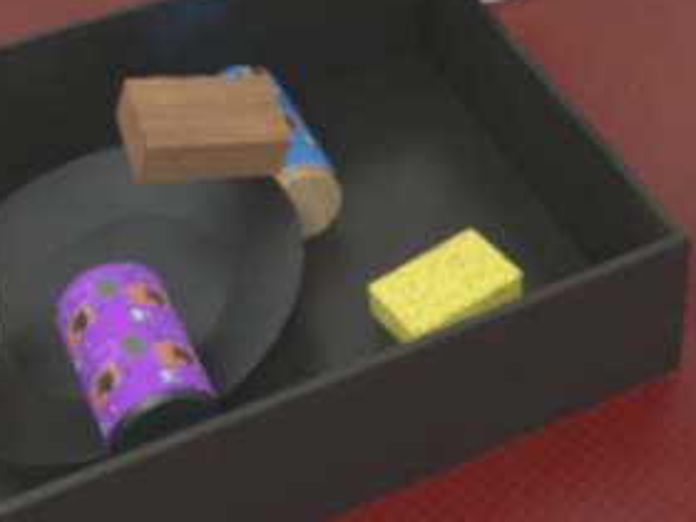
Input: Which is the far one, the block at pixel column 202, row 128 or the spot at pixel column 78, row 8?
Output: the spot at pixel column 78, row 8
Input: Which is the far one, the spot at pixel column 364, row 170 or the spot at pixel column 341, row 396?
Output: the spot at pixel column 364, row 170
Input: Guess how far the spot at pixel column 234, row 289 is from the lens.
Output: about 1.002 m
Input: Do you think the can at pixel column 132, row 356 or the spot at pixel column 110, row 172 is closer to the camera?
Output: the can at pixel column 132, row 356
Input: Distance of the can at pixel column 132, row 356 relative to the block at pixel column 202, row 128?
Output: about 0.183 m
Input: Estimate the distance that separates the spot at pixel column 364, row 170 and the sponge at pixel column 443, row 287.
Output: about 0.170 m
Input: the sponge at pixel column 443, row 287 further than 2 m from cam
Reply YES or NO.
Output: NO
